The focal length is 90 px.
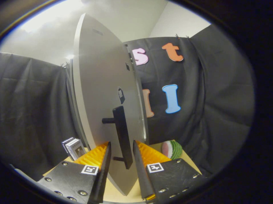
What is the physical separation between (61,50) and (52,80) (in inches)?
32.04

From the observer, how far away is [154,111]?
92.5cm

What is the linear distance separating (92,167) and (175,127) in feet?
3.325

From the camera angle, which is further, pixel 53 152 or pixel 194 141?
pixel 194 141

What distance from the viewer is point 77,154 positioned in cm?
56.0

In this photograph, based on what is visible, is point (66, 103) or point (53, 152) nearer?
point (53, 152)

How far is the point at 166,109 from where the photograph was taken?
35.79 inches

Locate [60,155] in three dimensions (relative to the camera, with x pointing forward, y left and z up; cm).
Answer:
(59.9, 80.5, -68.4)

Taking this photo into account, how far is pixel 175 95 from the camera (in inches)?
34.60

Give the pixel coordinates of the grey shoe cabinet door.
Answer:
(99, 84)

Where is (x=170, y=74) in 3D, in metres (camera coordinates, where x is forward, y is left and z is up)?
(0.861, -0.346, 0.313)

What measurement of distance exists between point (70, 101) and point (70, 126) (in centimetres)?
36.4

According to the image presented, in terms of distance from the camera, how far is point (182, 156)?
0.529 m

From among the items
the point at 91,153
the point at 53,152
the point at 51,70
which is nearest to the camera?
the point at 91,153

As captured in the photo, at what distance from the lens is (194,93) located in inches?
32.81

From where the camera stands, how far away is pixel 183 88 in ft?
2.815

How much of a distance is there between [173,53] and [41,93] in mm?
1491

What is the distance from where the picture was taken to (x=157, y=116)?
92.8 cm

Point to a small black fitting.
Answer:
(121, 95)
